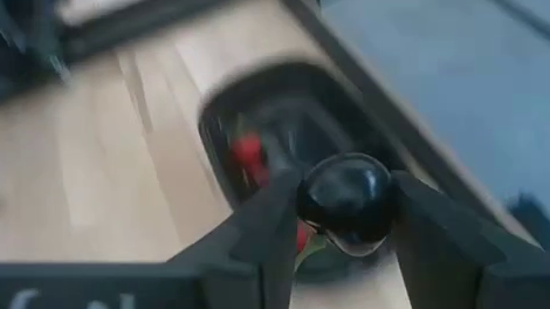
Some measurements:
more distant: pixel <448, 297> or pixel <404, 134> ... pixel <404, 134>
spatial distance the dark berry located at <344, 203> to pixel <448, 297> ... 2.9 cm
depth of the dark berry located at <344, 203> ... 8.8 cm
pixel <273, 172> z distance from camera ... 37.0 cm
depth to pixel <220, 259> ... 6.3 cm
